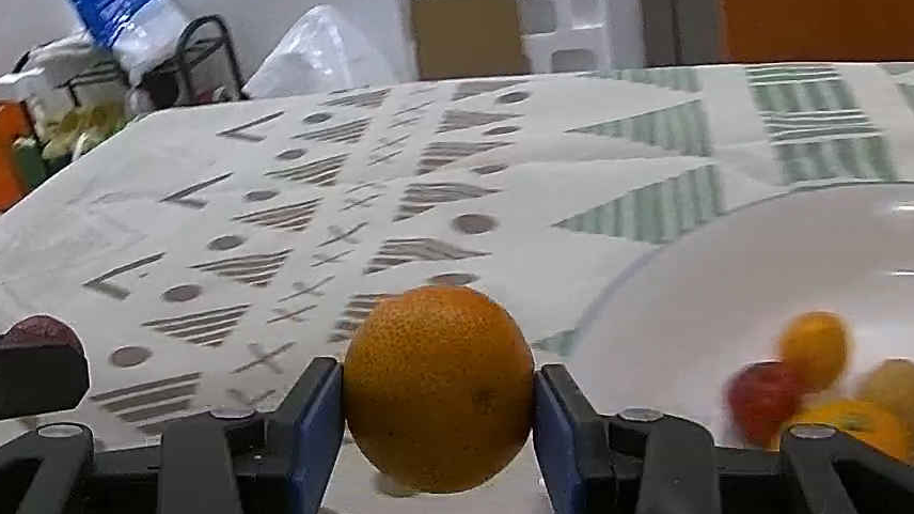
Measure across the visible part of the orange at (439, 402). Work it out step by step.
Physical size ≈ 3.5 cm
Edges: (439, 285), (439, 494)
Apparent size = 494 - 285 = 209 px
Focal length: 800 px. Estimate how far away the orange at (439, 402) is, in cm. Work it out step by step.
Depth = focal length · physical size / apparent size = 800 · 3.5 / 209 = 13.4 cm
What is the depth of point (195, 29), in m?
1.785
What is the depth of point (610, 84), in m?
0.459
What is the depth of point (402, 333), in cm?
12.7
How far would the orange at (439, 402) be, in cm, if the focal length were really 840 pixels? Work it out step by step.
Depth = focal length · physical size / apparent size = 840 · 3.5 / 209 = 14.1 cm
